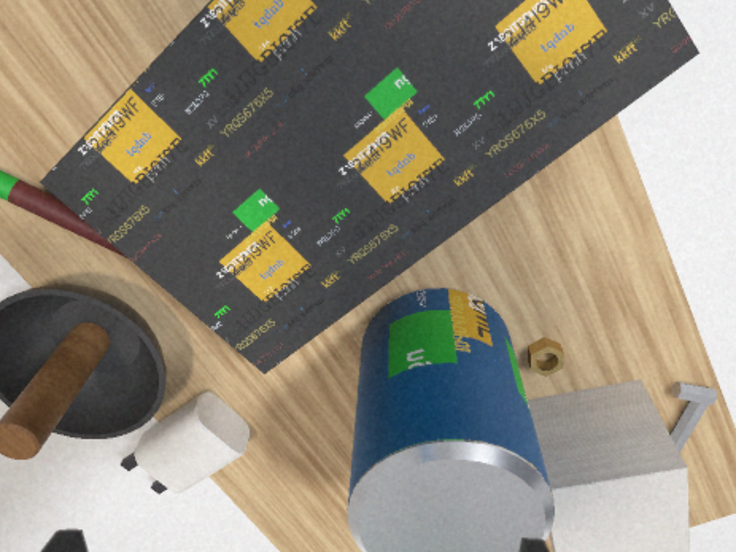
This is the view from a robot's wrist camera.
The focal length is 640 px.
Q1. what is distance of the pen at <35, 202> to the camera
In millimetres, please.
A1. about 281mm

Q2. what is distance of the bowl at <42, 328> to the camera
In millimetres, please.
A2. about 318mm

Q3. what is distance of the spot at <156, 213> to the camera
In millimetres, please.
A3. about 254mm

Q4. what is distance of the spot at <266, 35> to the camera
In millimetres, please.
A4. about 220mm

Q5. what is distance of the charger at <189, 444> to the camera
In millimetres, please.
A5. about 325mm

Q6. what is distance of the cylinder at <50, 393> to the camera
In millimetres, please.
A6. about 272mm

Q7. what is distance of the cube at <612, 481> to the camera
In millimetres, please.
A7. about 277mm

